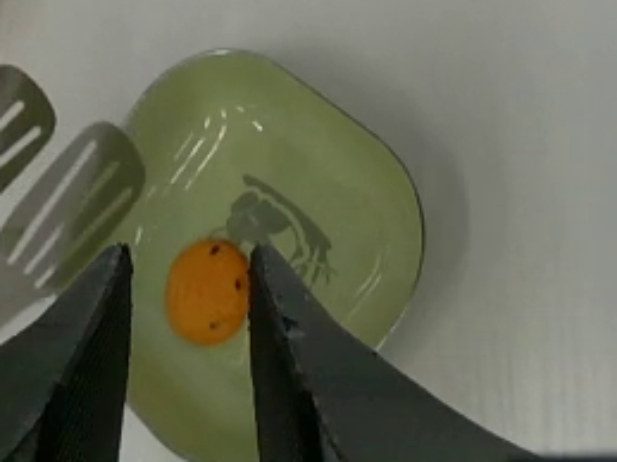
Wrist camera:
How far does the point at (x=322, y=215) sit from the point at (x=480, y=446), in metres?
Roughly 0.301m.
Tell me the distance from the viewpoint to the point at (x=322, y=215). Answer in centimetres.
Roughly 38.1cm.
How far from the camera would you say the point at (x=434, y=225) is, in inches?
Roughly 14.5in.
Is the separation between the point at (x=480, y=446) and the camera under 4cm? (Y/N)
N.
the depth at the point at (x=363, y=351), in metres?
Roughly 0.105m.
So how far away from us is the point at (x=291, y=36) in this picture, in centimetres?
Roughly 40.1cm.
